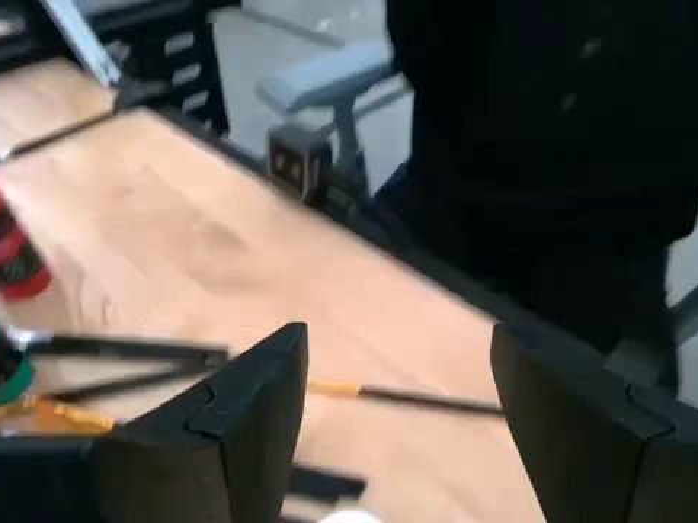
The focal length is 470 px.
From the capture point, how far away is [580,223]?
0.559 m

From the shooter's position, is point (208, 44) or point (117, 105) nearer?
point (117, 105)

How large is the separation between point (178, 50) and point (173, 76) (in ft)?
0.126

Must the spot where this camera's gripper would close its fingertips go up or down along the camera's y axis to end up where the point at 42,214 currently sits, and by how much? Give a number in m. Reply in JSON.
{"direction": "up", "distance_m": 0.058}

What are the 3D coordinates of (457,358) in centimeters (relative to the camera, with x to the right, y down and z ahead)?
(6.4, 5.7, 27.7)

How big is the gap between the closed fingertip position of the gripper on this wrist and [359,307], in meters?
0.197

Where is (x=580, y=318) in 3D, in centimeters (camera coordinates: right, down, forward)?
(29.7, 7.4, 59.2)

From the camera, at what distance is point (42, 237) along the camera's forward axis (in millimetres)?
357

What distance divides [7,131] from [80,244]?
0.723 ft

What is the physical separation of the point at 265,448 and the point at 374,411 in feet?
0.613

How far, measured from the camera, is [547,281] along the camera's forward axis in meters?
0.608

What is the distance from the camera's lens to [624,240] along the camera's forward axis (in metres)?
0.576

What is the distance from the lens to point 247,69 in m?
2.480

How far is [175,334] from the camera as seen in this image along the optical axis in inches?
11.45

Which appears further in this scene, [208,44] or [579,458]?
[208,44]

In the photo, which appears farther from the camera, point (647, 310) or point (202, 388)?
point (647, 310)

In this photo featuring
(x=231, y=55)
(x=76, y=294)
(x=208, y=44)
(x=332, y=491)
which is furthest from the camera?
(x=231, y=55)

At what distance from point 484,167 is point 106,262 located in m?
0.418

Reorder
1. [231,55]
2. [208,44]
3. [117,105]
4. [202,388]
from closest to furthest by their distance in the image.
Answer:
[202,388] → [117,105] → [208,44] → [231,55]

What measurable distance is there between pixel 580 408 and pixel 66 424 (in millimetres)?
262

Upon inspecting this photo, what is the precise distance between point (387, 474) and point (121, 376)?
15.9 centimetres

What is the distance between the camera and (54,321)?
0.299 m

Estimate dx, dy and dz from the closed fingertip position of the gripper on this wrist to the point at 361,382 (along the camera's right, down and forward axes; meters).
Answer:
(-0.006, 0.049, 0.156)

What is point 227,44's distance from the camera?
108.30 inches

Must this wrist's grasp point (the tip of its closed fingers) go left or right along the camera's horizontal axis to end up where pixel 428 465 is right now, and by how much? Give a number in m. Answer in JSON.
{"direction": "right", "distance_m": 0.027}

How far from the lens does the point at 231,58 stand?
8.531 ft

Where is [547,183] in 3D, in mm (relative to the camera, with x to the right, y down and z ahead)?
(228, -89, 534)
